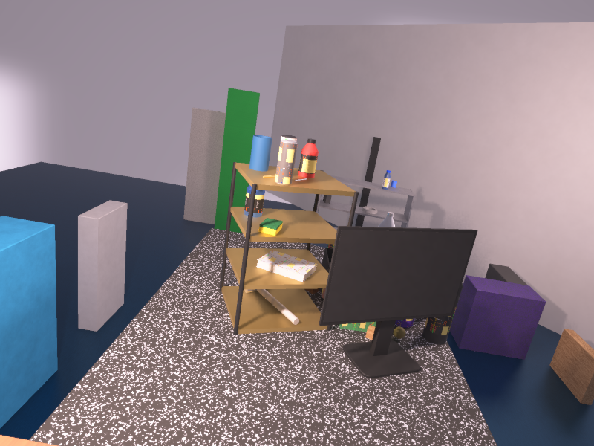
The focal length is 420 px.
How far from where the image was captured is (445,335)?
1.543m

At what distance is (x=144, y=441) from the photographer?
956 millimetres

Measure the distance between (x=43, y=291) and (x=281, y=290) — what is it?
1.222 meters

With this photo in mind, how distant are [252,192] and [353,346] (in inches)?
24.82

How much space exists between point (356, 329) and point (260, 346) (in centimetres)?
38.0

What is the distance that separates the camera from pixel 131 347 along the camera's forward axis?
1262 mm

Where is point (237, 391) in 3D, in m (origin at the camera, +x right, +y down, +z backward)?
(-0.163, 0.460, -1.155)

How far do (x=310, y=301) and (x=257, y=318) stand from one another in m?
0.269

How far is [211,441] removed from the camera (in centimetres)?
98.3

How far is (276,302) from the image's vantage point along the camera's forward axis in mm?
1576

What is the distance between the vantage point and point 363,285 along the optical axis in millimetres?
1266

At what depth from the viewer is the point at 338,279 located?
122.5 centimetres

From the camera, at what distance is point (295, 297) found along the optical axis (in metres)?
1.689

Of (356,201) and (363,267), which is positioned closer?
(363,267)

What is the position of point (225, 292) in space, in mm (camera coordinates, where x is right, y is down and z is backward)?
(-278, 269, -1640)

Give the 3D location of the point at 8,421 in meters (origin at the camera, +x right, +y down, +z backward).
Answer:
(-1.336, 0.917, -1.958)

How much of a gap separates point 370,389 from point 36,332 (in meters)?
1.697

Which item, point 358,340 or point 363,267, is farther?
point 358,340

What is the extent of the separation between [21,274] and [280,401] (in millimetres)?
1407

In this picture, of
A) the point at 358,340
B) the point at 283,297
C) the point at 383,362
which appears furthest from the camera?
the point at 283,297

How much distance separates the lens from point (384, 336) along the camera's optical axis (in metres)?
1.385

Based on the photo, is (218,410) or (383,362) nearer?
(218,410)

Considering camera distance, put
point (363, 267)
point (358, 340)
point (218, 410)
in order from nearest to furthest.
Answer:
point (218, 410)
point (363, 267)
point (358, 340)
